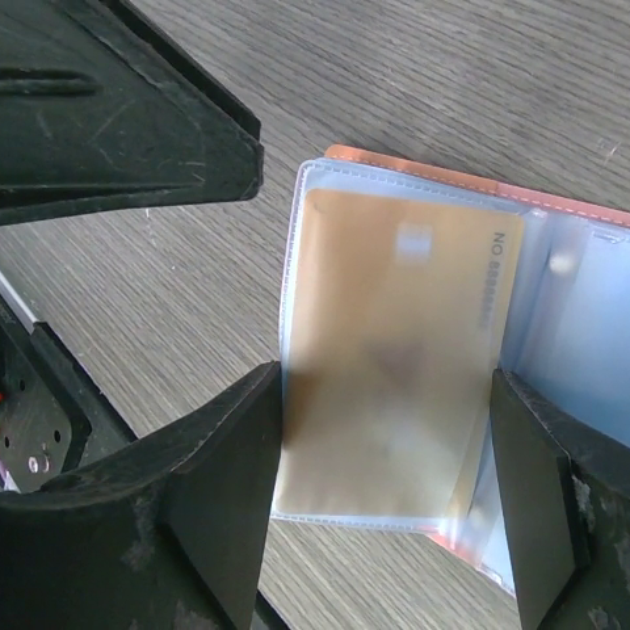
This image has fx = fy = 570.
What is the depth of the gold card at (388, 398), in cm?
14.9
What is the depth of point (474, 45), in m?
0.15
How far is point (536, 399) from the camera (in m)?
0.12
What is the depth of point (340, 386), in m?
0.14
